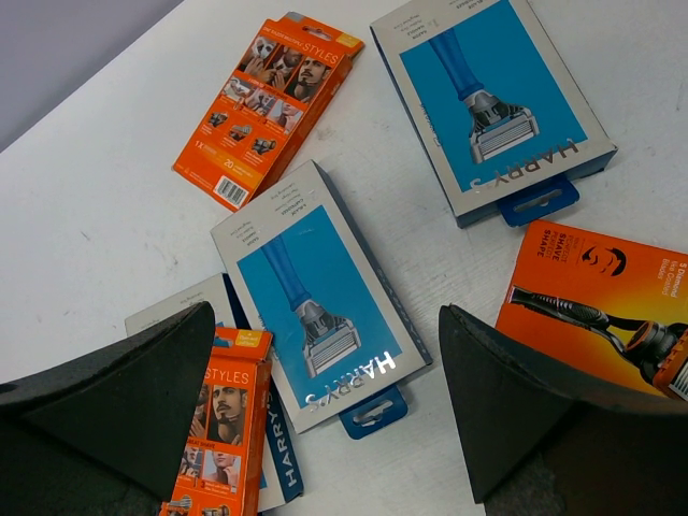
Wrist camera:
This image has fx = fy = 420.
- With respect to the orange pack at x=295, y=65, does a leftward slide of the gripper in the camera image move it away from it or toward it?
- Toward it.
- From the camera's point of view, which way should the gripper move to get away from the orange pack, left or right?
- Right.
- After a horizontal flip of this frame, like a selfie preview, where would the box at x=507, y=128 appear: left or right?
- Left.
